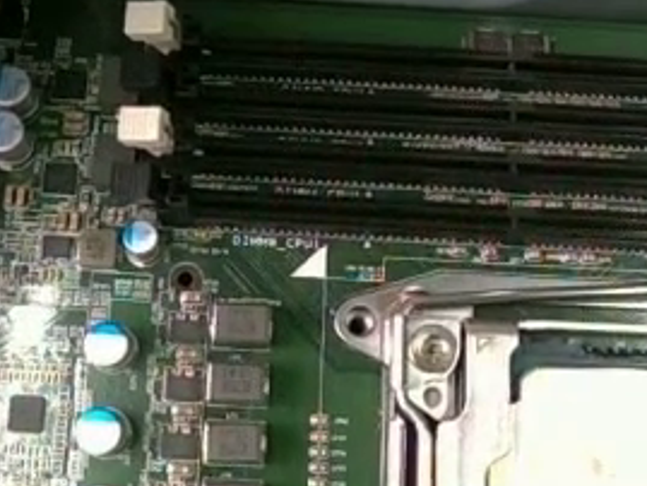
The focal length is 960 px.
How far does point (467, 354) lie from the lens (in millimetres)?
169

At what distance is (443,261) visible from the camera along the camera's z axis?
7.03 inches

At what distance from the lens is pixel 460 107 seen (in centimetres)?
18.4

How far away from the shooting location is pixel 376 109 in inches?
7.21

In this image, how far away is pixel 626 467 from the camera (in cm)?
16.6

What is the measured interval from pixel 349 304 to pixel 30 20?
0.275ft

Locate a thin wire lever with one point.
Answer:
(624, 292)

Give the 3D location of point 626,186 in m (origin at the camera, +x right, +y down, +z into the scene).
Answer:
(0.057, -0.011, 0.183)

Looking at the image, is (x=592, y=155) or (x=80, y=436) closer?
(x=80, y=436)

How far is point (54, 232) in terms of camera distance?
0.575 feet

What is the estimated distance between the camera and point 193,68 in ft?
0.57

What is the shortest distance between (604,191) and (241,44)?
74 millimetres

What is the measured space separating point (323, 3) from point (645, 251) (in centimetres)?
7.8

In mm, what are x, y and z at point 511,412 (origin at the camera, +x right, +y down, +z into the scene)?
(32, 29, 168)

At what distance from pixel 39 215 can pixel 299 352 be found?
5.5cm

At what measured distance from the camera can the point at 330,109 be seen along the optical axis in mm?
182

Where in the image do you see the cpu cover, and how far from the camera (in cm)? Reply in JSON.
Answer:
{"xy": [460, 477], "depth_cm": 16.5}
